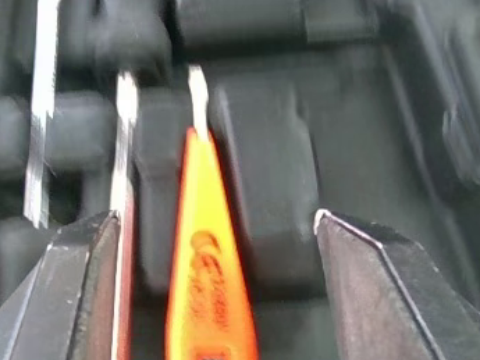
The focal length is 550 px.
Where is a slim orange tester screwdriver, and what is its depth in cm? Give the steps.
Position in the image: (203, 341)
Endpoints: (168, 296), (247, 295)
Span in the image = sqrt((247 - 168)^2 + (296 - 295)^2) = 79 px
True span ≈ 1.7 cm
Distance = focal length * true span / span in the image = 550 * 1.7 / 79 = 11.8 cm
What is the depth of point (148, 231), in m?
0.126
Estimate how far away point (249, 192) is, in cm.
12.2
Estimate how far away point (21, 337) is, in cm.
8.8
